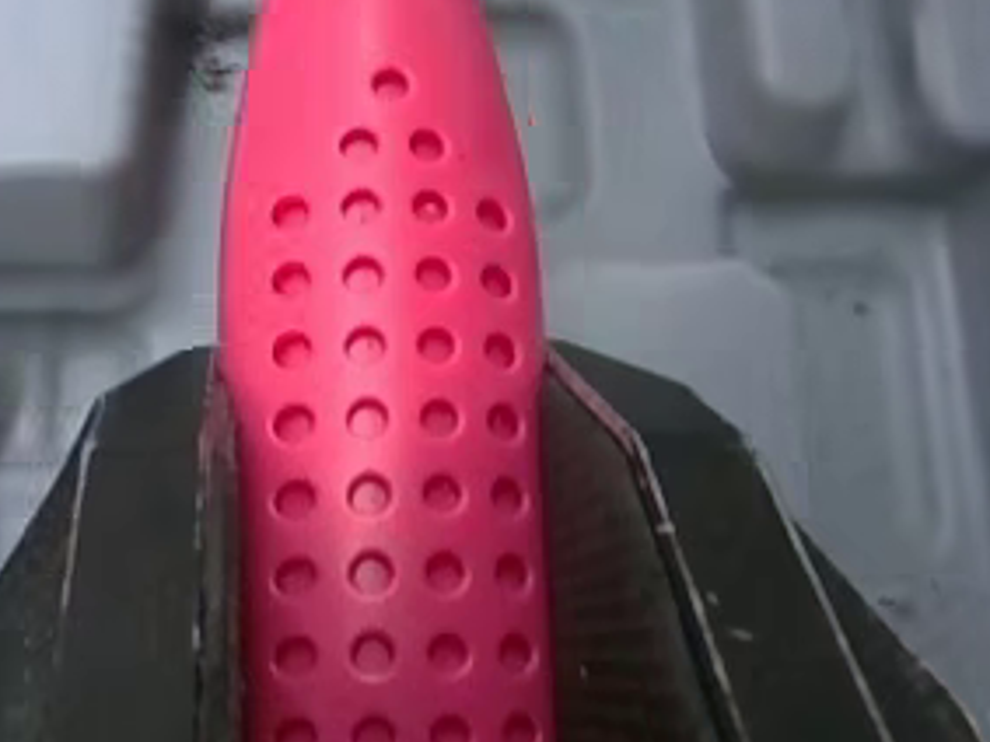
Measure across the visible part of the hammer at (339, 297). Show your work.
Physical size ≈ 2.1 cm
Edges: (223, 302), (541, 289)
Apparent size = √((541 − 223)² + (302 − 289)²) = 318 px
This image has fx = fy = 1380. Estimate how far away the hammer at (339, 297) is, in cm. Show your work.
Depth = focal length × physical size ÷ apparent size = 1380 × 2.1 ÷ 318 = 9.1 cm
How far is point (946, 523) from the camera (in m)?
0.109
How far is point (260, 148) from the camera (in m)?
0.092
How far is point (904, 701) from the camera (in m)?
0.061
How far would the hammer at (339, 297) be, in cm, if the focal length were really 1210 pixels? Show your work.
Depth = focal length × physical size ÷ apparent size = 1210 × 2.1 ÷ 318 = 8.0 cm
